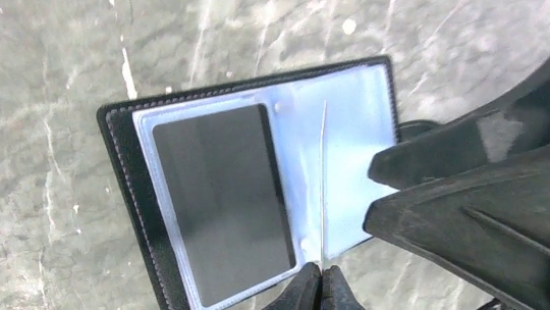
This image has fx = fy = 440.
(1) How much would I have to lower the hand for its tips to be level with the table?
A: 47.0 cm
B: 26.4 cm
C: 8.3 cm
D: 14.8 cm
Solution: C
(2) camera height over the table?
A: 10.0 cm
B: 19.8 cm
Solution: B
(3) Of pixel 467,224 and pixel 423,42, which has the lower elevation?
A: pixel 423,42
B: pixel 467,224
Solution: A
